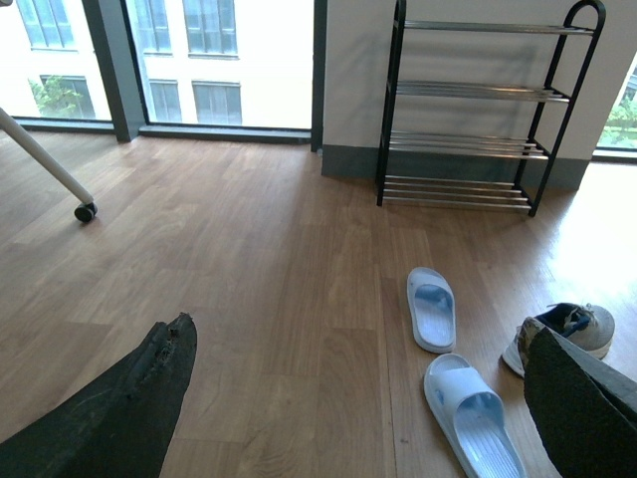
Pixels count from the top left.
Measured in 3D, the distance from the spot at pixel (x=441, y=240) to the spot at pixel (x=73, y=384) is 89.9 cm.
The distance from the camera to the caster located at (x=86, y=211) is 119.8 cm.
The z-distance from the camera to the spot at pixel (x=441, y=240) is 108.2 cm.
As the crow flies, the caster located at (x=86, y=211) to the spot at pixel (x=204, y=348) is 71.2 cm.
